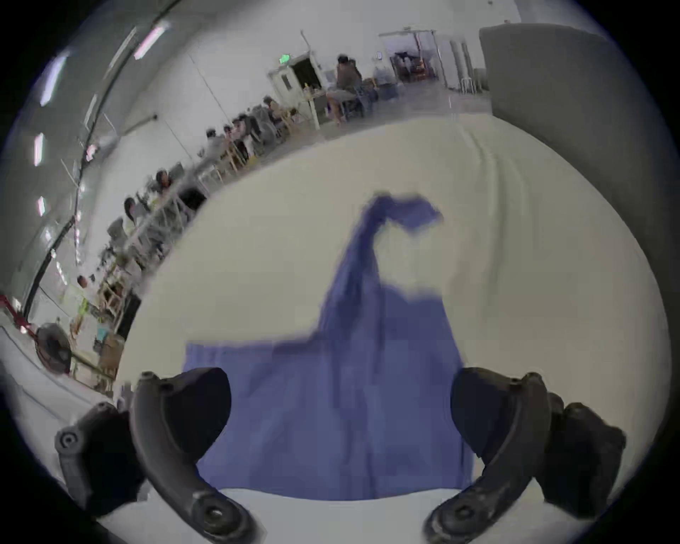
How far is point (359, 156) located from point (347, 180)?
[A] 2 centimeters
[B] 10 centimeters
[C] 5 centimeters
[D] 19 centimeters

[D] 19 centimeters

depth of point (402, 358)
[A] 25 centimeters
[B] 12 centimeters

[A] 25 centimeters

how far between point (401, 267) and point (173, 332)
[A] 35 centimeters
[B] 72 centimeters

[B] 72 centimeters

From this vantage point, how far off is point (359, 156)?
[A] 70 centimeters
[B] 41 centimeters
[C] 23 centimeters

[A] 70 centimeters

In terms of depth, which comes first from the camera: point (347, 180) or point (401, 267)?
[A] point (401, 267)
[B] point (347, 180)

[A] point (401, 267)

